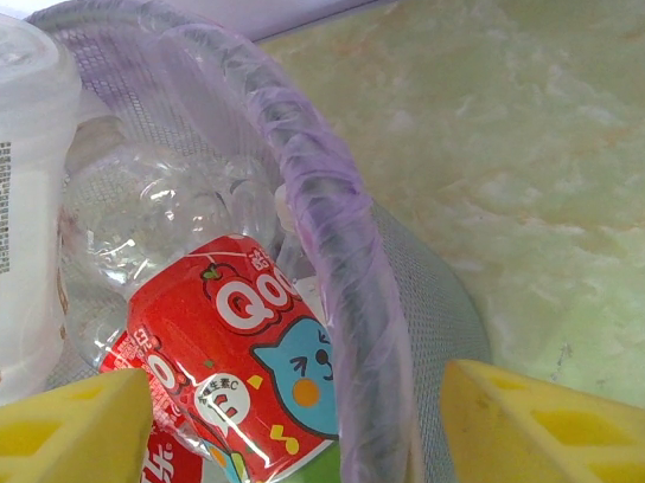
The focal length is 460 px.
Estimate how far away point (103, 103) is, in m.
0.18
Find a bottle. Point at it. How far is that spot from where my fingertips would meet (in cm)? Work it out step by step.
Where the fingertips would meet: pixel (295, 386), depth: about 9.3 cm
Bottle: pixel (218, 322), depth: about 15.4 cm
Ahead = object depth - fingertip depth = 15.4 - 9.3 = 6.1 cm
Right of the fingertips: about -2.4 cm
Down from the fingertips: about 0.2 cm
Straight-line distance = sqrt(ahead^2 + right^2 + down^2) = sqrt(6.1^2 + (-2.4)^2 + 0.2^2) = 6.6 cm
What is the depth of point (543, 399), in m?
0.07
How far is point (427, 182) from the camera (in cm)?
36.1
